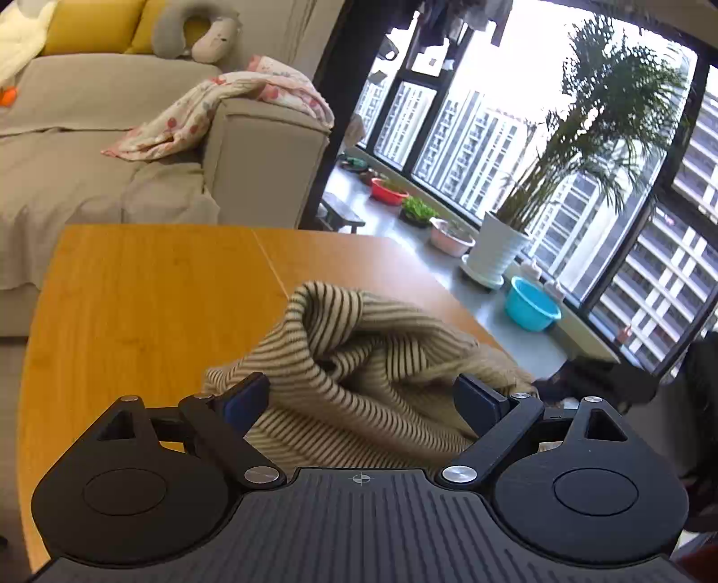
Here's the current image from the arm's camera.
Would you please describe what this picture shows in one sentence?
A black gripper reaches towards a crumpled striped cloth on a wooden table, with a beige sofa behind it and potted plants beside large windows overlooking tall buildings.

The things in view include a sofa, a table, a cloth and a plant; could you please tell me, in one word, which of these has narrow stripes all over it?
Cloth

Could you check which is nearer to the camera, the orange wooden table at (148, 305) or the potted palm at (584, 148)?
the orange wooden table

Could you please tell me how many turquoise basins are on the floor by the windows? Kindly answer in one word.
One

